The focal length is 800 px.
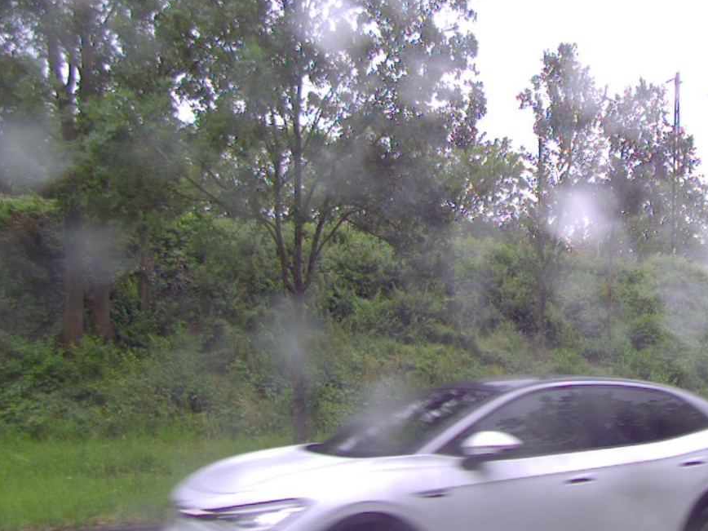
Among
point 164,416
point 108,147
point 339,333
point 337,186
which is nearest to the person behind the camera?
point 108,147

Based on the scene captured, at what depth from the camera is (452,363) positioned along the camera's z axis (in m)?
20.7

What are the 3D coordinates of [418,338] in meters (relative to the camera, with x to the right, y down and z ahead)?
(1.68, 1.81, 20.71)

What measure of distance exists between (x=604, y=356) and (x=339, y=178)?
485 inches

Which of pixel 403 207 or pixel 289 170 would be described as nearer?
pixel 403 207

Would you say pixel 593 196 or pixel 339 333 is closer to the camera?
pixel 339 333

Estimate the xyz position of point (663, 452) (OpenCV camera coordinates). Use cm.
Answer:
(210, 120, 513)

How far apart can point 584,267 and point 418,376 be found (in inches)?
484

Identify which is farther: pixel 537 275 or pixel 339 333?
pixel 537 275

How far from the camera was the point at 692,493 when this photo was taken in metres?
5.17

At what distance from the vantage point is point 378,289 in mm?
23815

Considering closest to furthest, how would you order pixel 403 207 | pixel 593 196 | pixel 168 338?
pixel 403 207, pixel 168 338, pixel 593 196

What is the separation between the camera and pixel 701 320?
27.4 metres

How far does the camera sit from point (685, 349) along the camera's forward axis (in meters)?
23.5

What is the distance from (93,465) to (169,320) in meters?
8.41

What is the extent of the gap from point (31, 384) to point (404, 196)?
8.43m

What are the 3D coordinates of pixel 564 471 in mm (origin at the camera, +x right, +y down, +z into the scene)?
(1308, 1219, 4782)

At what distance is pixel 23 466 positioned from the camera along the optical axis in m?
11.1

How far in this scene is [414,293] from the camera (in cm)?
2258

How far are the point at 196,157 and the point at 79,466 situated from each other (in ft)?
14.5

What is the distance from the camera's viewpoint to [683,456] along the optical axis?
5.18m

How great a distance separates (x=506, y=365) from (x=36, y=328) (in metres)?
10.9

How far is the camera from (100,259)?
18.8 meters
